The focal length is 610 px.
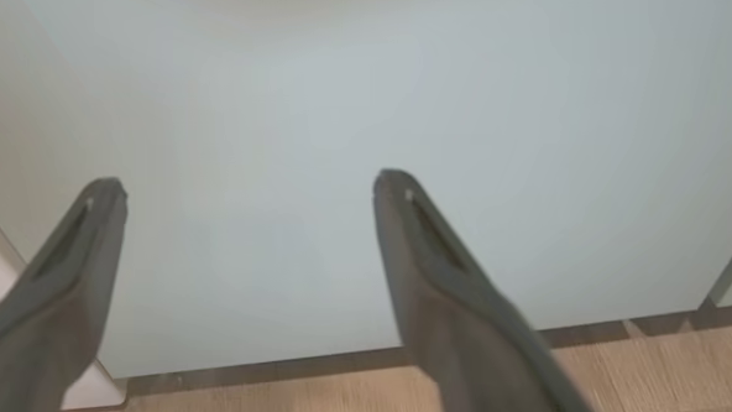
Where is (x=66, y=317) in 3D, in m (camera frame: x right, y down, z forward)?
(-0.039, 0.015, 0.077)

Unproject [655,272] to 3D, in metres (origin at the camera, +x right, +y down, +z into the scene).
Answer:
(0.178, 0.040, 0.425)

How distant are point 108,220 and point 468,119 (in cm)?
21.6

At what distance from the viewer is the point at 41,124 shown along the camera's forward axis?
0.781 feet

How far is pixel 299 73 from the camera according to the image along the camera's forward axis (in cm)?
24.4

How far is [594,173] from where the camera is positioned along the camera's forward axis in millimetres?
332

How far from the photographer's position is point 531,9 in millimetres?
241

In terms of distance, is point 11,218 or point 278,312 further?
point 278,312

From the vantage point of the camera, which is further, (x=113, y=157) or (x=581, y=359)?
(x=581, y=359)

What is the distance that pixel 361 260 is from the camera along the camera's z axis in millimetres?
361

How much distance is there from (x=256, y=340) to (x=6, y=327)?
358mm

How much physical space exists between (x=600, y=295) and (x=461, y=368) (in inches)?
15.08

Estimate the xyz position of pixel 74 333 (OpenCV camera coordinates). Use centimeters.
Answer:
(-3.9, 1.8, 7.9)

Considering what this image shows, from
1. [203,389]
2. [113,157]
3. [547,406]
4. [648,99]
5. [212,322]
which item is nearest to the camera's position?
[547,406]

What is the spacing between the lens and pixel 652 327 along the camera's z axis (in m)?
0.565

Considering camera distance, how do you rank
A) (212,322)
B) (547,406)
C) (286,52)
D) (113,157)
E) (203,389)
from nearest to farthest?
(547,406)
(286,52)
(113,157)
(212,322)
(203,389)

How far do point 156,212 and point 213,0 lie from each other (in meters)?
0.129

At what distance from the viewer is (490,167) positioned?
1.030 feet

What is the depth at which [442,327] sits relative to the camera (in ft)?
0.285

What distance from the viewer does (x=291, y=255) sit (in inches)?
13.61

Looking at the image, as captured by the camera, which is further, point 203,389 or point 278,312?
point 203,389

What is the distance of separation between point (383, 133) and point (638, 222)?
17.5 cm
